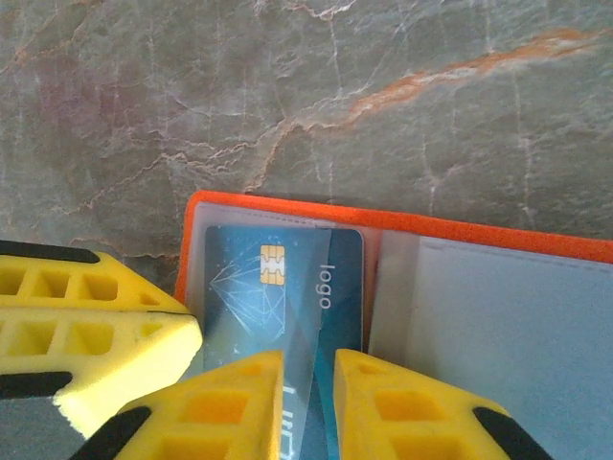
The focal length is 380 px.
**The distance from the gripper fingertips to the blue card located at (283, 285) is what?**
The blue card located at (283, 285) is 2.4 centimeters away.

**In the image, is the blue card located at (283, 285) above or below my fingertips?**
The blue card located at (283, 285) appears above the fingertips in the image.

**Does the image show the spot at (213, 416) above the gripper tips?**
No.

